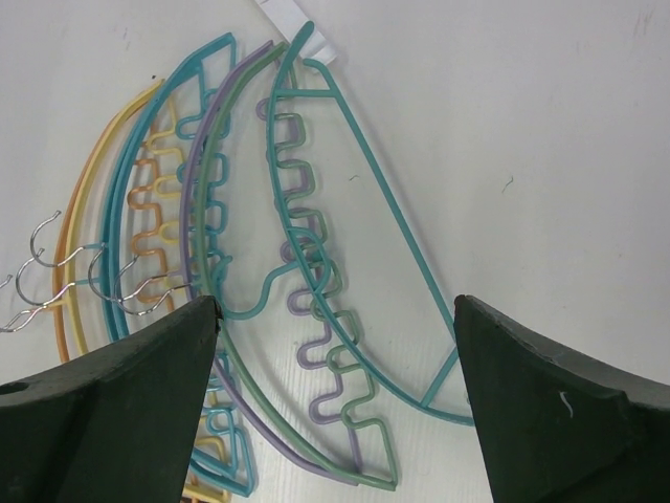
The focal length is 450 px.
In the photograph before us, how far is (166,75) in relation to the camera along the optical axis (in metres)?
0.478

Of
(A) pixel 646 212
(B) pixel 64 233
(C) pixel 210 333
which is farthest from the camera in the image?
(B) pixel 64 233

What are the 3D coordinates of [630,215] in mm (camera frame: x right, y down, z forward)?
(244, -30, 368)

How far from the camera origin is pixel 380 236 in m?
0.408

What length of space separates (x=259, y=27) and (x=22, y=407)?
0.474 m

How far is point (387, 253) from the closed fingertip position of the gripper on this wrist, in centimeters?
26.0

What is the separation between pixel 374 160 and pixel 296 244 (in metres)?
0.105

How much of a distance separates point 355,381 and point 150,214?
262 mm

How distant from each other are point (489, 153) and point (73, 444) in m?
0.391

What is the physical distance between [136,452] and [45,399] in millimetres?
31

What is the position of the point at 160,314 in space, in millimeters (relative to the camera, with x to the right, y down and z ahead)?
(-169, 61, 439)

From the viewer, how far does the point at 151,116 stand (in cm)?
45.5

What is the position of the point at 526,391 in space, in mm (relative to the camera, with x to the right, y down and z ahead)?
(39, 29, 92)

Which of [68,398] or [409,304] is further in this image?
[409,304]

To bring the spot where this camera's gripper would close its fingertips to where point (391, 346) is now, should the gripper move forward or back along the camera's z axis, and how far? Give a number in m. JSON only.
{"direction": "forward", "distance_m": 0.243}

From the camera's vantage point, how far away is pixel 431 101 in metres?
0.415

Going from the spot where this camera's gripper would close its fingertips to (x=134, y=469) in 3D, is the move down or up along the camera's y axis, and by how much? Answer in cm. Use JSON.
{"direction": "down", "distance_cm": 2.6}

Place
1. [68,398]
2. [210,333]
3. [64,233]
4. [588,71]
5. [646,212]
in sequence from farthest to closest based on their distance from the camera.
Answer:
[64,233], [588,71], [646,212], [210,333], [68,398]

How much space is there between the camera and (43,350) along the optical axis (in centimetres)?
46.1

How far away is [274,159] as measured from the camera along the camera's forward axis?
1.414 ft

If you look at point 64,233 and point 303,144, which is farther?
point 64,233

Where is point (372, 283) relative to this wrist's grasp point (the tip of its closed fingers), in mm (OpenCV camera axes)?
(33, 11, 254)

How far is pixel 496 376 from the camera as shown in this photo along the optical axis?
0.109m

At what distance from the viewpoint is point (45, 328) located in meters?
0.464

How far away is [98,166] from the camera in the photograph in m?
0.477

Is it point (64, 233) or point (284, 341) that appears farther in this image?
point (64, 233)

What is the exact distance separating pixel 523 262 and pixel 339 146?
19.5cm
